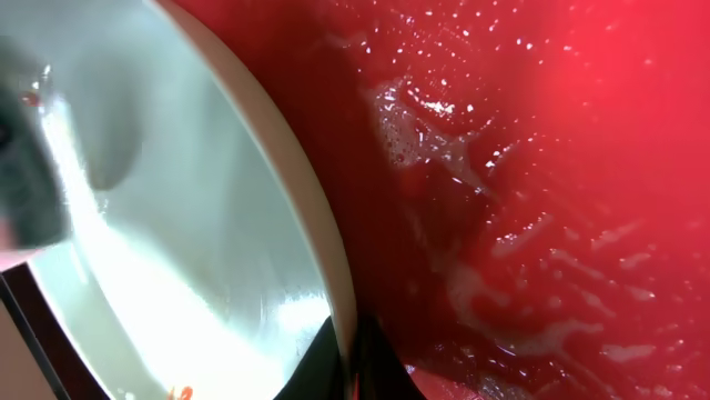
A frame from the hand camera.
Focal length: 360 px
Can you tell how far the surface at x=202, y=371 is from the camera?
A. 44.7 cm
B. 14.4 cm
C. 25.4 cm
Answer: B.
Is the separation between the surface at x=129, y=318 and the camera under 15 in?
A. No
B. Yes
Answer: B.
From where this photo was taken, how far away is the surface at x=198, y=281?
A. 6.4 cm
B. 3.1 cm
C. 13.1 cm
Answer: C.
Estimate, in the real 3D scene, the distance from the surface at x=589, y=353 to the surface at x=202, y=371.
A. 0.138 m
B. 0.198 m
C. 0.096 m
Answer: A.
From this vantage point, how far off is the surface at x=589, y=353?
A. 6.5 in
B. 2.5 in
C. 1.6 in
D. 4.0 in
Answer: B.
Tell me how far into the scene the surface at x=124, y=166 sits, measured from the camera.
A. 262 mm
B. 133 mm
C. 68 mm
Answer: B.
